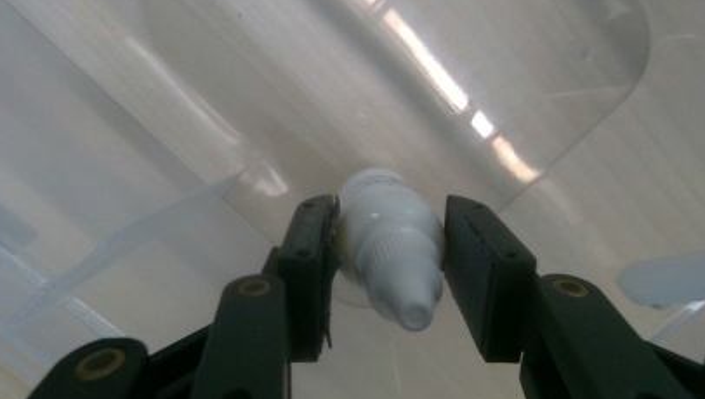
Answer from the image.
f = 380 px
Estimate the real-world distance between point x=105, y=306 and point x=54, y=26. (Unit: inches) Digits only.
4.8
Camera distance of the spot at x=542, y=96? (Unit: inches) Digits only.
6.1
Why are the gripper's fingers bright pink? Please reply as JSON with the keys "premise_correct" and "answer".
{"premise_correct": false, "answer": "The gripper's fingers aren't bright pink; they are black."}
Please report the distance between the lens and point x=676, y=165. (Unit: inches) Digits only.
6.4
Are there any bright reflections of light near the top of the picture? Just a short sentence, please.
Yes, bright glints of light show on a shiny, see-through surface there.
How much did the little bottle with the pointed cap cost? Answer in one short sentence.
I can't tell what the bottle cost from this photo.
